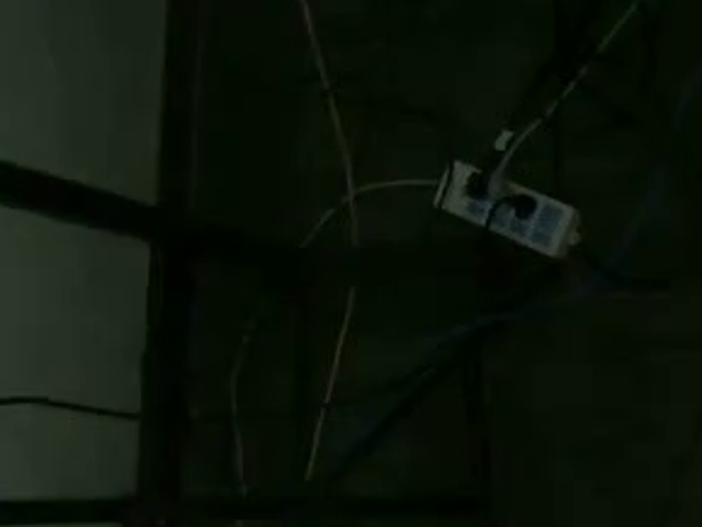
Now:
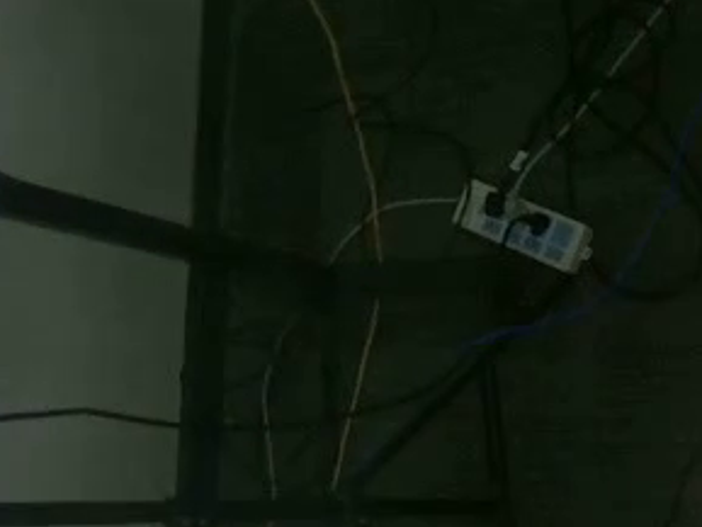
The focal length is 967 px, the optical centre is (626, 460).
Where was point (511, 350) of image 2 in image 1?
[494, 340]
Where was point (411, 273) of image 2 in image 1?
[389, 258]
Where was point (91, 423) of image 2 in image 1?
[47, 415]
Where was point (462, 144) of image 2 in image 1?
[443, 123]
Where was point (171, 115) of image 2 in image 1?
[135, 91]
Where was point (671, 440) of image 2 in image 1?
[663, 435]
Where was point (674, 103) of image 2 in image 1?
[667, 79]
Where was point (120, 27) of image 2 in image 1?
out of view
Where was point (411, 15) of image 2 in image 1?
out of view
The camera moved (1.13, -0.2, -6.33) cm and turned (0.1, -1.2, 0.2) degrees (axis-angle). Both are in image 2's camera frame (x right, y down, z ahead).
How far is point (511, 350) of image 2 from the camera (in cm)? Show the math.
In image 1: (494, 340)
Lens distortion: small
Corrected for the turn = (494, 340) rotated by (-0.1, 1.2, -0.2) degrees = (514, 342)
Shift in y = 342 - 350 = -8 px, too small to triangulate
Depth ≈ 128.9 cm
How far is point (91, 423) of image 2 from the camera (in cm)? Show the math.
In image 1: (47, 415)
Lens distortion: too large to triangulate
Depth ≈ 138.3 cm
